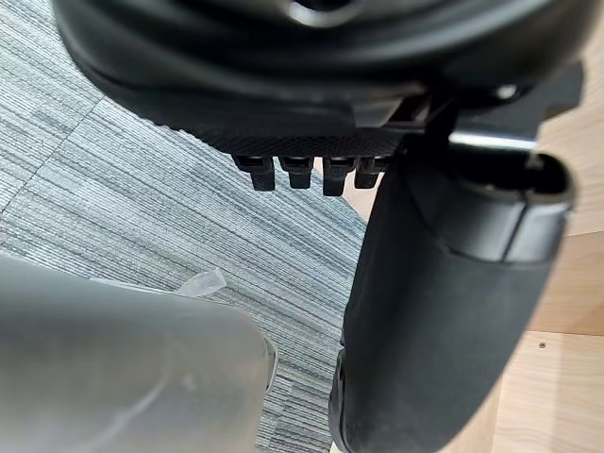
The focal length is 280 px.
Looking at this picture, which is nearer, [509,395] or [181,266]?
[181,266]

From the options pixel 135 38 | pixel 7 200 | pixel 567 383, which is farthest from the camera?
pixel 567 383

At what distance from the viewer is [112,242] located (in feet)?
1.36

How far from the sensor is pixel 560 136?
0.28 meters

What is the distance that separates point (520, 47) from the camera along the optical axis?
0.124ft

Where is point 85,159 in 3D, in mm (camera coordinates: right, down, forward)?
(-340, -120, 415)

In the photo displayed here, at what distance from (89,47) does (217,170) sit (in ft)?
1.62

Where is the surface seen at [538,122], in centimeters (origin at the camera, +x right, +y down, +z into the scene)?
(3.6, -1.9, 4.5)

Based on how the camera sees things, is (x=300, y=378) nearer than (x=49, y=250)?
No

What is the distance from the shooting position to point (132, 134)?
0.45 meters

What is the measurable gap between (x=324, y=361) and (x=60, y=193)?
0.51 m

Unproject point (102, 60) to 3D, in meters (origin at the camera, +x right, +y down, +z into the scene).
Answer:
(-0.033, -0.028, 0.043)

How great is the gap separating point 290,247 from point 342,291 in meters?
0.15

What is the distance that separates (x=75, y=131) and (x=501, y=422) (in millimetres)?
894

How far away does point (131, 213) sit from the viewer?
434 millimetres

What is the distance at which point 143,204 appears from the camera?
44.3 cm

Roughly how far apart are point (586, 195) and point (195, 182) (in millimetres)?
538

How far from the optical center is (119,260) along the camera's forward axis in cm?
41.6

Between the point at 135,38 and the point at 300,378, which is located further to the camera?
the point at 300,378

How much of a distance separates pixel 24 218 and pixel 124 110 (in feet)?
0.69

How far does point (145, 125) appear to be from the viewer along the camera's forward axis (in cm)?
46.0

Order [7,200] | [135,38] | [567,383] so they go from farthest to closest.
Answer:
[567,383], [7,200], [135,38]

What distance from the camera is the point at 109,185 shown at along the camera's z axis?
0.42 m
